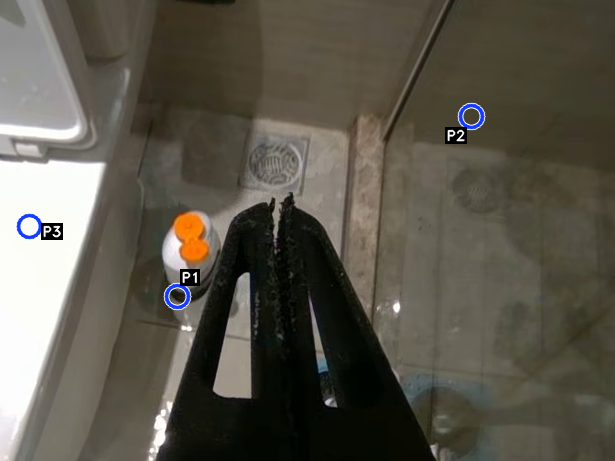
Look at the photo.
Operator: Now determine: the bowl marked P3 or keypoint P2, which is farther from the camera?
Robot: Between the bowl marked P3 and keypoint P2, the object deeper in the scene is keypoint P2.
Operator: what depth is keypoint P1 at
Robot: From the lens, keypoint P1 is about 71.1 centimeters away.
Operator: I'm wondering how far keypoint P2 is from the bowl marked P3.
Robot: Taking depth into account, the bowl marked P3 and keypoint P2 are 67.3 centimeters apart.
